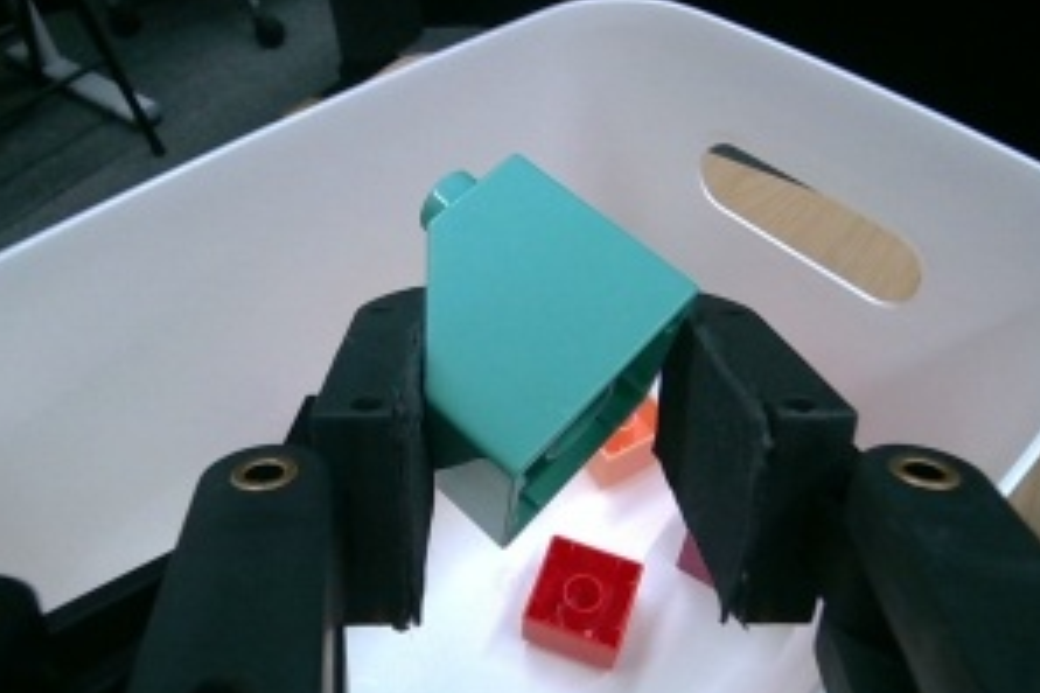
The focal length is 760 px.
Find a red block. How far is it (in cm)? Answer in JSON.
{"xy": [579, 596], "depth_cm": 24.7}
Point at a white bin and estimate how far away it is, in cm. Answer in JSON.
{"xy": [113, 365], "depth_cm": 20.7}
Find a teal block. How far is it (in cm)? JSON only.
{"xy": [551, 337], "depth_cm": 10.0}
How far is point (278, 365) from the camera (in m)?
0.25
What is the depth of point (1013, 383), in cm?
20.1
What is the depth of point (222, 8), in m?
1.98
